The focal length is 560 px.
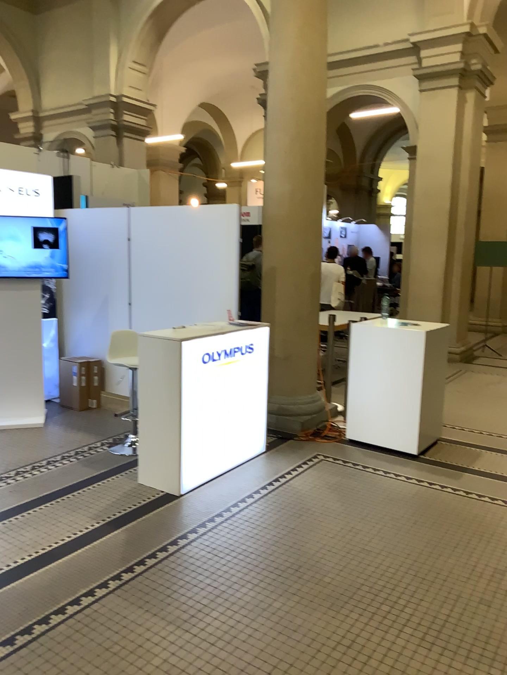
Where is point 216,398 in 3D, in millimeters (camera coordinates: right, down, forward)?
(-260, 429, 3850)

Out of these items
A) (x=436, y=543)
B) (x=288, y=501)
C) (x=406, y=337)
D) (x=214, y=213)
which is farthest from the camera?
(x=214, y=213)

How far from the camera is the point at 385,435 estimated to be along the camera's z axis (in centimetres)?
446

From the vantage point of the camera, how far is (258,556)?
2.88m

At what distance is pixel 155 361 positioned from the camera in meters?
3.56

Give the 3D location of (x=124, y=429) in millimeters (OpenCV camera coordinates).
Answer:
(-1113, 806, 4805)

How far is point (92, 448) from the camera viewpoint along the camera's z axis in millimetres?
4434

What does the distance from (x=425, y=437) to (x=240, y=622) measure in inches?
100

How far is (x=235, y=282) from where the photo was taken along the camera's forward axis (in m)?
4.70

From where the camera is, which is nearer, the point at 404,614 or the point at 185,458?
the point at 404,614

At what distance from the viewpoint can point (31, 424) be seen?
498 cm

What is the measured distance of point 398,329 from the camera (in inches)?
171

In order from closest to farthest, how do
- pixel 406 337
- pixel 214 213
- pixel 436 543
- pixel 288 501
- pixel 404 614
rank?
pixel 404 614 → pixel 436 543 → pixel 288 501 → pixel 406 337 → pixel 214 213

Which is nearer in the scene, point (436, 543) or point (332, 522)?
point (436, 543)

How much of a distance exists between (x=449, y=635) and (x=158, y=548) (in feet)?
4.67

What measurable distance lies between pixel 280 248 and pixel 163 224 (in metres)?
1.05

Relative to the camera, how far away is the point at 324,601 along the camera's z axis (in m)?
2.51

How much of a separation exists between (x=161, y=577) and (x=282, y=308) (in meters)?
2.74

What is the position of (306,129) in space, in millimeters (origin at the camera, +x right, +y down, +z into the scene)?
(437, -1747, 4762)

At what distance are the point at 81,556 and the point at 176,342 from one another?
1.32 meters

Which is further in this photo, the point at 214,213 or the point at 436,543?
the point at 214,213

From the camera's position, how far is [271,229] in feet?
15.9

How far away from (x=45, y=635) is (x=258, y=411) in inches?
91.3
